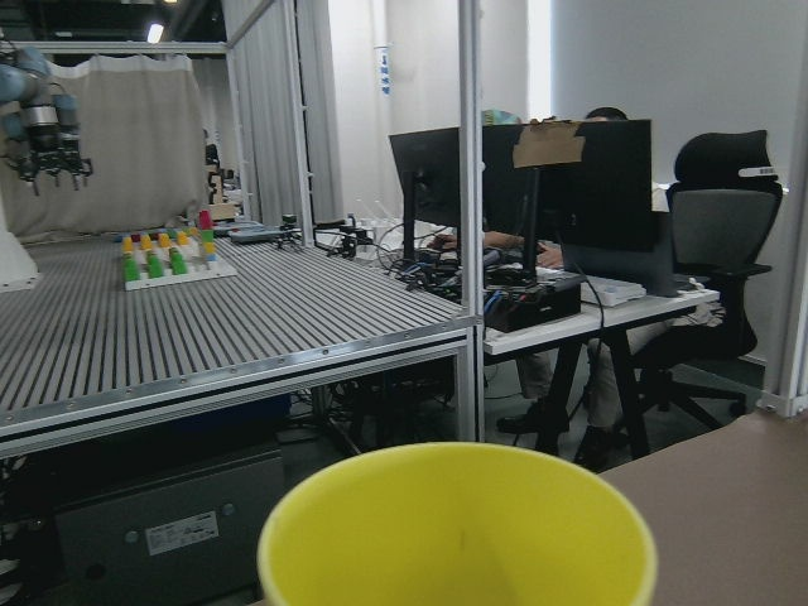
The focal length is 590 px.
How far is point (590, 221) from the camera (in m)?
1.405
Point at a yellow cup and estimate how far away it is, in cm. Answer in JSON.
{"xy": [447, 523], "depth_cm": 15.4}
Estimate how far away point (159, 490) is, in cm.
120.1
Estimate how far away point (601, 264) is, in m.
1.491
